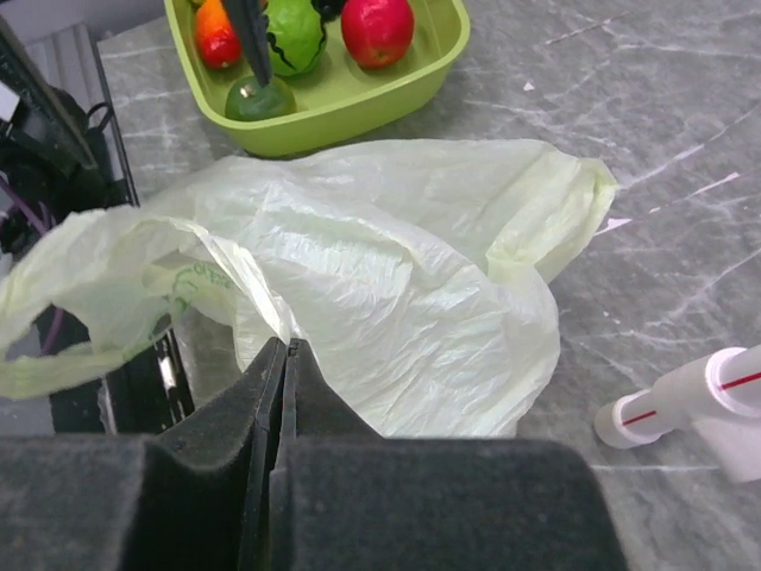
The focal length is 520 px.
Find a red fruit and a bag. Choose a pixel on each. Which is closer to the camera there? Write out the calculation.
Red fruit: pixel (366, 29), depth ≈ 52.7 cm
Bag: pixel (381, 249), depth ≈ 23.1 cm
Depths: 23.1 < 52.7
Answer: bag
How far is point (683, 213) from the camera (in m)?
0.47
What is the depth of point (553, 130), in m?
0.52
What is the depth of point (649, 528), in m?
0.37
